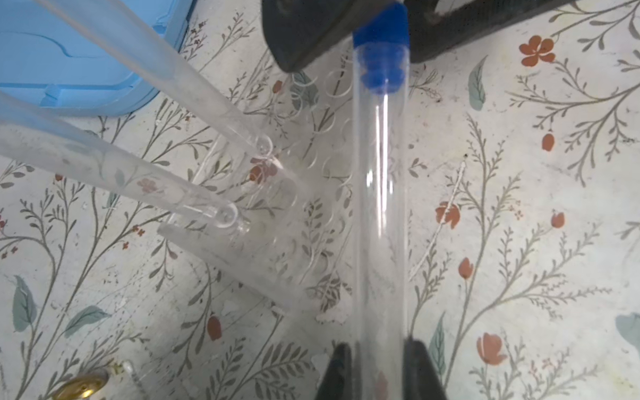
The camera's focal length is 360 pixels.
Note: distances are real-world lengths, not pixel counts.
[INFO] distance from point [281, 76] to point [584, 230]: 18.2 centimeters
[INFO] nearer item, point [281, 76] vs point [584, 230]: point [584, 230]
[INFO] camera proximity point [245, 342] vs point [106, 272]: point [245, 342]
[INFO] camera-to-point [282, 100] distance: 21.7 centimeters
